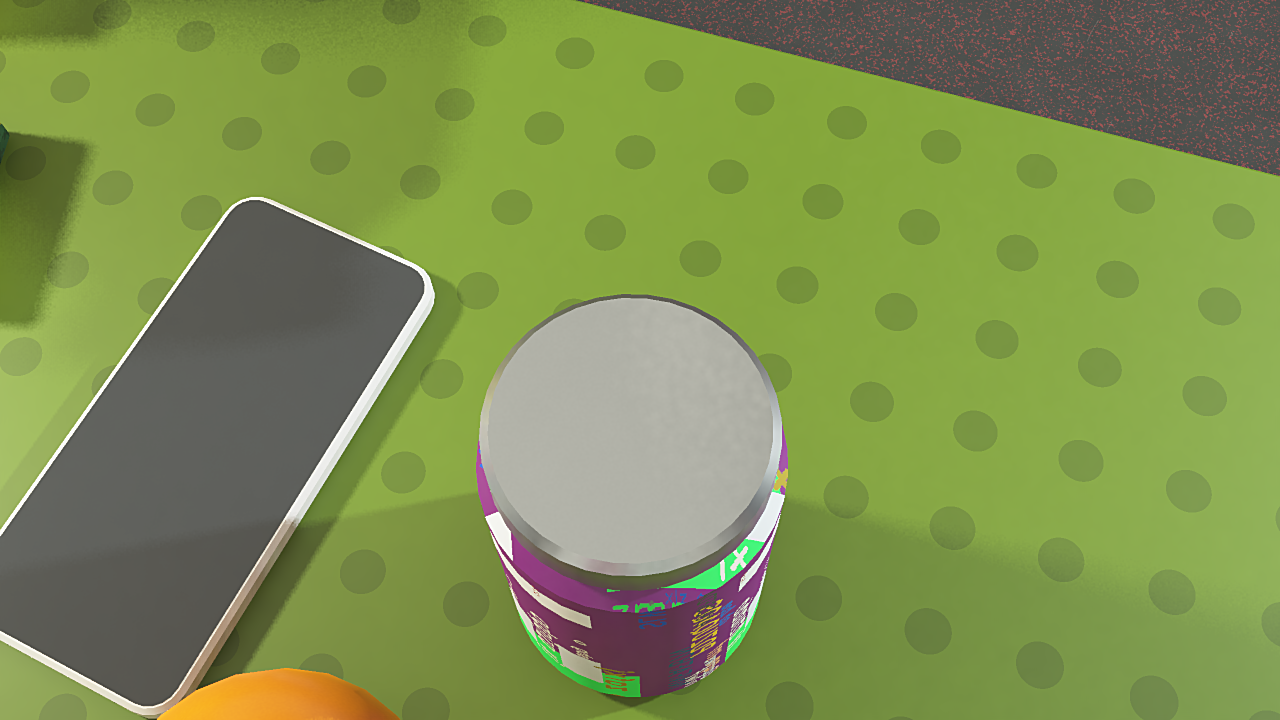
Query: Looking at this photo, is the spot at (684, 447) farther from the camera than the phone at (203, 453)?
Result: no
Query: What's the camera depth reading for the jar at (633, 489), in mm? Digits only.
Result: 289
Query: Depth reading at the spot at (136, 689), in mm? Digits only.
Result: 380
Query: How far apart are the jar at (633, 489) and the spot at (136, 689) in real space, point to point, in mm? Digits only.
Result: 173
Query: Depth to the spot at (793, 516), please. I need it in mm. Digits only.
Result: 407
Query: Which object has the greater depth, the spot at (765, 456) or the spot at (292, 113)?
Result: spot at (292, 113)
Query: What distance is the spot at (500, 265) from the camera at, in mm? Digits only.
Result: 442
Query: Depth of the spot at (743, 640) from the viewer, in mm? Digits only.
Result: 392
